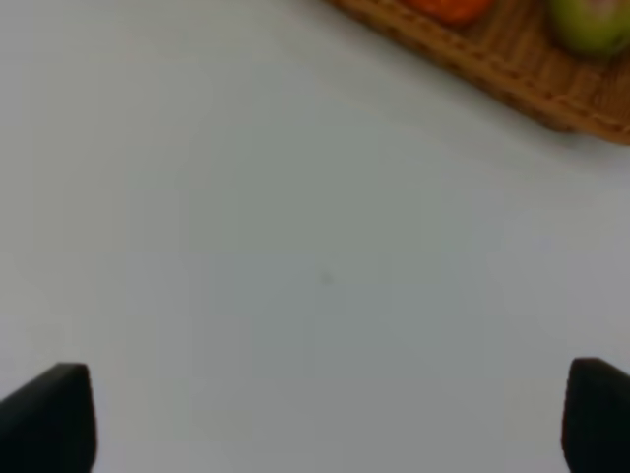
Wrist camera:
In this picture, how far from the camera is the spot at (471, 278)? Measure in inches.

I'd say 16.9 inches.

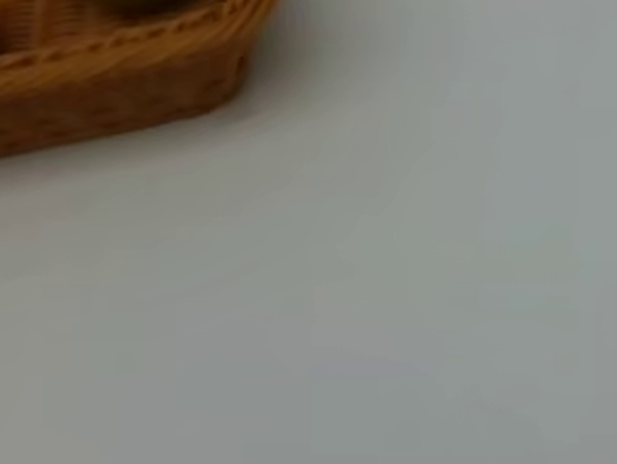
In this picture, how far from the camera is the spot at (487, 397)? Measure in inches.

I'd say 17.1 inches.

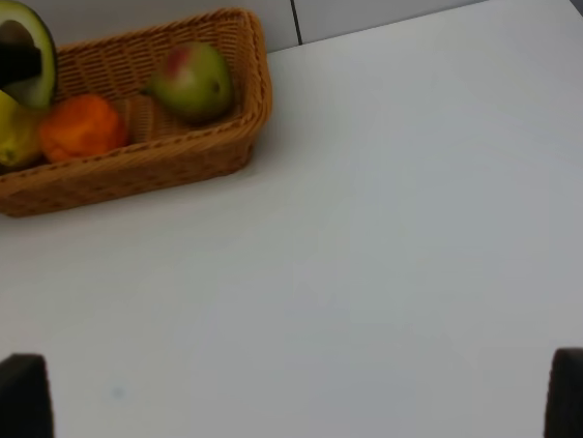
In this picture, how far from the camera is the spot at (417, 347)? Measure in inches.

I'd say 16.1 inches.

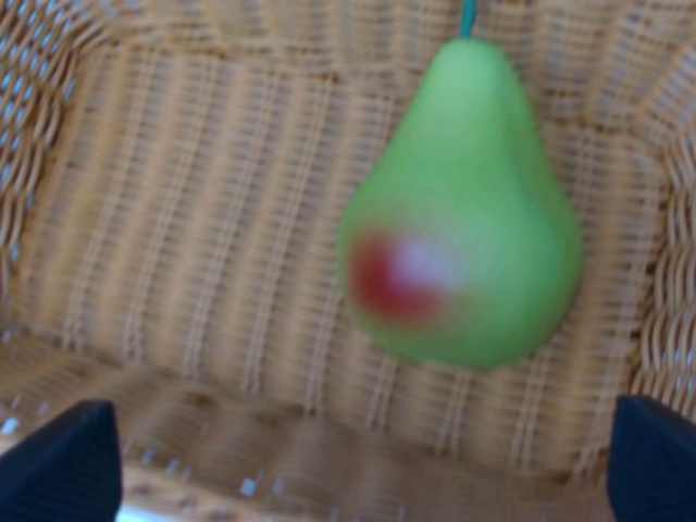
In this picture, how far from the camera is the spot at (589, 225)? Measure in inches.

I'd say 9.2 inches.

